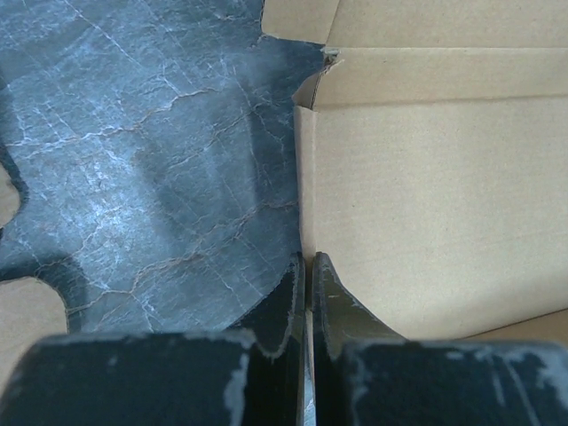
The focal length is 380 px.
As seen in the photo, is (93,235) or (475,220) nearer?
(93,235)

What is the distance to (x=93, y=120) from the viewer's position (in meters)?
0.139

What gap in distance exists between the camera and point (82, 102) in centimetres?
13.7

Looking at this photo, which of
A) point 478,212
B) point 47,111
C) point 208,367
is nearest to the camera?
point 208,367

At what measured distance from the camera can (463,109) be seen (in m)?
0.172

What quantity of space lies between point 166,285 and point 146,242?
19 mm

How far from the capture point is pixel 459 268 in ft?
0.632

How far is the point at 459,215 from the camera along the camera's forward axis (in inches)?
7.26

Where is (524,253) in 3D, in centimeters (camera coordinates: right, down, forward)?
(13.4, 2.3, 20.2)

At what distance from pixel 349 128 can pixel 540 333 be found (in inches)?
6.58

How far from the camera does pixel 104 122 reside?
14.0 cm

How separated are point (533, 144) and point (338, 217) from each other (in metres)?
0.113

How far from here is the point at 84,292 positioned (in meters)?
0.151

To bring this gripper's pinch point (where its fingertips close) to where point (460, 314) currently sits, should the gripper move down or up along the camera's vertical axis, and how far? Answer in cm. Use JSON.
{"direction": "down", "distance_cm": 3.6}

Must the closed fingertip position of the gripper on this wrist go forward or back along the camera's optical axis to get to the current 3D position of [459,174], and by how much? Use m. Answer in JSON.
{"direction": "forward", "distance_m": 0.030}

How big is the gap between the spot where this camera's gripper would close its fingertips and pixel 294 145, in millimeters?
49

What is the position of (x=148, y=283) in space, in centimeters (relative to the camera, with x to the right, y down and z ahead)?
(-5.3, 2.8, 15.6)

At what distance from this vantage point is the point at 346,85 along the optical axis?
0.147 meters

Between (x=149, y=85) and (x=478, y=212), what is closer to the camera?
(x=149, y=85)

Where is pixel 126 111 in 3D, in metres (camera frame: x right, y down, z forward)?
(-0.056, -0.036, 0.141)

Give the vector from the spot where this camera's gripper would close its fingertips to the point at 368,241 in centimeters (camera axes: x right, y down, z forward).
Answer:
(2.9, -0.6, 2.5)

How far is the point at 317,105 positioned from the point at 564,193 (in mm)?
153

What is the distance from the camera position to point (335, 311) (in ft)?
0.289

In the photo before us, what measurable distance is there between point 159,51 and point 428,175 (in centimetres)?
12.4

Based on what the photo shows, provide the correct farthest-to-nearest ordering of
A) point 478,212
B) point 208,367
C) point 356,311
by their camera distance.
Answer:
point 478,212 > point 356,311 > point 208,367

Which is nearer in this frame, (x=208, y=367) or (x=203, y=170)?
(x=208, y=367)

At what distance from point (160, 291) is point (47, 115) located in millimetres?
75
